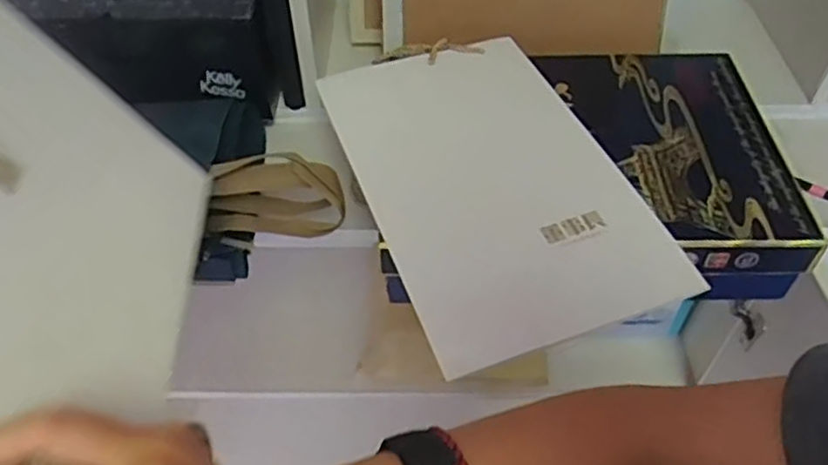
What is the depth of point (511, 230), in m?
0.602
